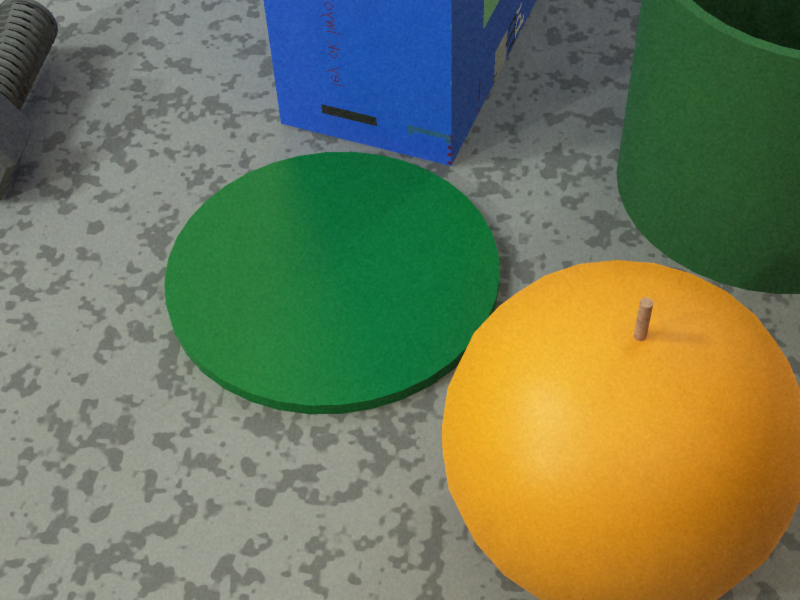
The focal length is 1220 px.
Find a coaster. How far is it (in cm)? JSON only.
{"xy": [331, 282], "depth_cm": 33.5}
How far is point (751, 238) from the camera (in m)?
0.32
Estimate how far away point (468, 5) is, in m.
0.34
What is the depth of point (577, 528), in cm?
23.0
